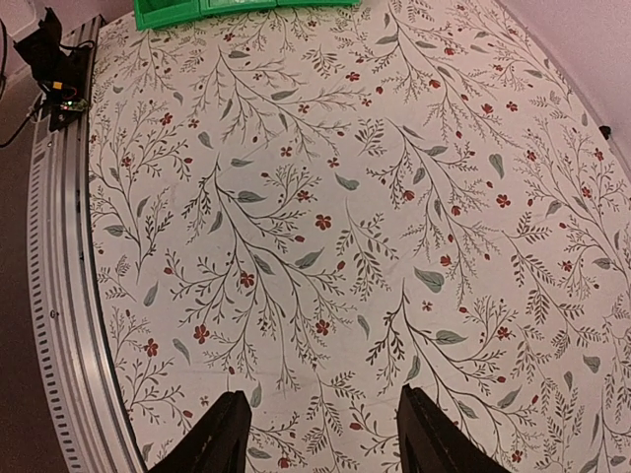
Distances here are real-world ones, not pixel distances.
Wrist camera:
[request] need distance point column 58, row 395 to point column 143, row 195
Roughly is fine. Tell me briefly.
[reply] Roughly 28 cm.
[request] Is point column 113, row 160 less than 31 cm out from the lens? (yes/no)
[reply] no
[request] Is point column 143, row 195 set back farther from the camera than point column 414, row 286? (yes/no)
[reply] yes
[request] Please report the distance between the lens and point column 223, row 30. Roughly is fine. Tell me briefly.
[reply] Looks like 44 cm.
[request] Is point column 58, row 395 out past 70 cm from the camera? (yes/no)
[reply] no
